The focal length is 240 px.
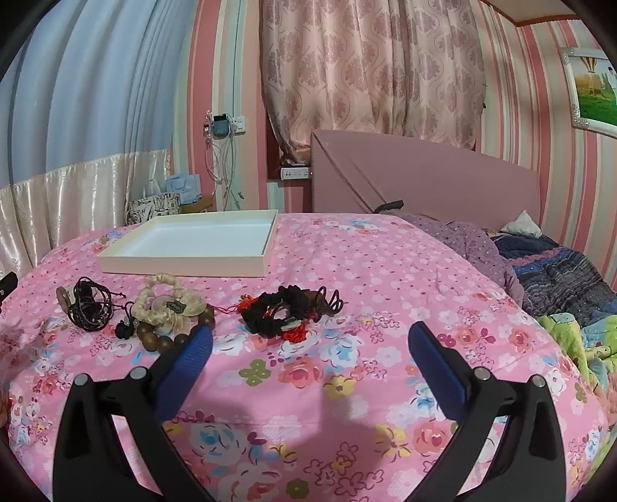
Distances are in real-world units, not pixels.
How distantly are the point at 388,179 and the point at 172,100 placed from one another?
120.8 centimetres

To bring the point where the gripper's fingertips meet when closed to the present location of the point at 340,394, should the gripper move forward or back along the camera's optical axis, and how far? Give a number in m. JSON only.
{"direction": "forward", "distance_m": 0.030}

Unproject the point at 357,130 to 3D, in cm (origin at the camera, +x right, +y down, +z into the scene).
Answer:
(23.9, -59.9, 103.6)

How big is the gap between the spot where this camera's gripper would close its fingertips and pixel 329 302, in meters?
0.14

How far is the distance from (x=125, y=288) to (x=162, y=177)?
95.6 centimetres

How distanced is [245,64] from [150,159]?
62.4 cm

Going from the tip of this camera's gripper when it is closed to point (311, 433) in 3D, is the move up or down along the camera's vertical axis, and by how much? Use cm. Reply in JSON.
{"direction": "down", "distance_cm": 8.8}

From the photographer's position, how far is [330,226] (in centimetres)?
48.6

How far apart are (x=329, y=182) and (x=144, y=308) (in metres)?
1.01

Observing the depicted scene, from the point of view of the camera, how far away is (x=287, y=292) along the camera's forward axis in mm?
252

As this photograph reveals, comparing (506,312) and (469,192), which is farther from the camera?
(469,192)

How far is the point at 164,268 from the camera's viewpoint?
317mm

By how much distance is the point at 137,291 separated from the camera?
27.8 centimetres

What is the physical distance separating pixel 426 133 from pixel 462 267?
110.1cm

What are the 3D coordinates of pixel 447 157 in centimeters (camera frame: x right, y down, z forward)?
(74.4, -51.5, 104.4)

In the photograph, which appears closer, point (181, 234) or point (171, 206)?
point (181, 234)

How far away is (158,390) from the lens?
5.7 cm

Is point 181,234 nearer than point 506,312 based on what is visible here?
No

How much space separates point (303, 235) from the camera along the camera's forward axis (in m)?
0.45

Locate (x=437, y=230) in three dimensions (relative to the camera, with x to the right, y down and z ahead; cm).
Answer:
(53.9, -9.6, 89.4)

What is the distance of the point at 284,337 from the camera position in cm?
21.6

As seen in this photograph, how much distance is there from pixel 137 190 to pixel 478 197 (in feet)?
5.75

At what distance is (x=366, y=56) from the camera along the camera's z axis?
32.94 inches

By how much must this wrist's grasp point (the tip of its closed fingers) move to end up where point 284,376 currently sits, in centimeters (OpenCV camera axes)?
(-2.1, 6.4, 4.6)

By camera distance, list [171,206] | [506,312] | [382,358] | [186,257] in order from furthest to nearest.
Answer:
[171,206] > [186,257] > [506,312] > [382,358]

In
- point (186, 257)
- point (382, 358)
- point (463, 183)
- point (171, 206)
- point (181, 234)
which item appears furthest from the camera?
point (463, 183)

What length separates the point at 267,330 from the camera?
218mm
